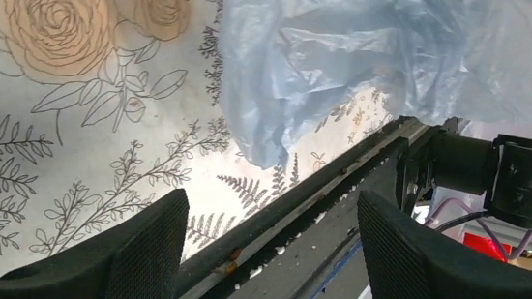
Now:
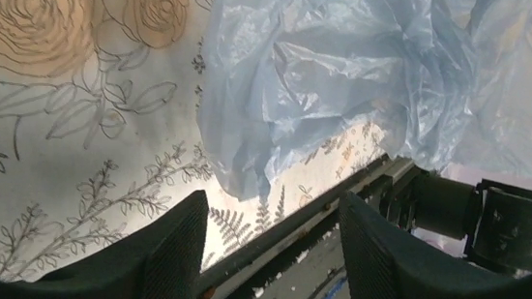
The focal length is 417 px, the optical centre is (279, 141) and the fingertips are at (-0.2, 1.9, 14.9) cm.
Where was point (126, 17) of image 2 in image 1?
[137, 17]
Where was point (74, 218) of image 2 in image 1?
[111, 190]
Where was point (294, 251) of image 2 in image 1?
[312, 213]
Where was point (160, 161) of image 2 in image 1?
[179, 138]
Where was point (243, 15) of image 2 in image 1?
[249, 12]
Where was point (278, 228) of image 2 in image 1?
[294, 193]
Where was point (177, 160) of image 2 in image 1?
[194, 136]
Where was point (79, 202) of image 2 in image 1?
[114, 177]
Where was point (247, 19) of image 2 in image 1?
[252, 15]
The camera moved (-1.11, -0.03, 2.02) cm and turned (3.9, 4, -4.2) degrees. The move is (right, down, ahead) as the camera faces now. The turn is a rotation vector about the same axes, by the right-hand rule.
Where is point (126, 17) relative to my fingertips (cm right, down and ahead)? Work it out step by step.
In image 1: (137, 17)
Lens distortion: small
Corrected for the turn = (137, 17) rotated by (-3.9, -4, 4.2) degrees = (115, 33)
Disparity in y = 33 - 17 = 16 px
Pixels from centre = 33 - 141 = -108 px
Depth = (focal length · move down - pixels from centre · move ahead) / disparity = (417 · (-0.03) - (-108) · 2.02) / 16 = (-12.51 - (-218.16)) / 16 = 205.65 / 16 = 12.9 cm
Right of the camera = (x - centre x) · depth / focal length = (126 - 279) · 12.9 / 417 = -4.7 cm
Down from the camera = (y - centre y) · depth / focal length = (17 - 141) · 12.9 / 417 = -3.8 cm
Offset = (right, down, depth) - fingertips = (-4.7, -3.8, 12.9) - (-0.2, 1.9, 14.9) = (-4.5, -5.7, -2.0) cm
If I closed now, would that point be between the fingertips? no
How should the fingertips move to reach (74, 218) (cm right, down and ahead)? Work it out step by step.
In image 1: (111, 190)
Lens distortion: small
Corrected for the turn = (111, 190) rotated by (-3.9, -4, 4.2) degrees = (70, 207)
Disparity in y = 207 - 218 = -11 px
Pixels from centre = 207 - 141 = 66 px
Depth = (focal length · move down - pixels from centre · move ahead) / disparity = (417 · (-0.03) - 66 · 2.02) / (-11) = (-12.51 - 133.32) / (-11) = -145.83 / (-11) = 13.3 cm
Right of the camera = (x - centre x) · depth / focal length = (74 - 279) · 13.3 / 417 = -6.5 cm
Down from the camera = (y - centre y) · depth / focal length = (218 - 141) · 13.3 / 417 = 2.5 cm
Offset = (right, down, depth) - fingertips = (-6.5, 2.5, 13.3) - (-0.2, 1.9, 14.9) = (-6.3, 0.6, -1.6) cm
If I closed now, would that point be between the fingertips? no
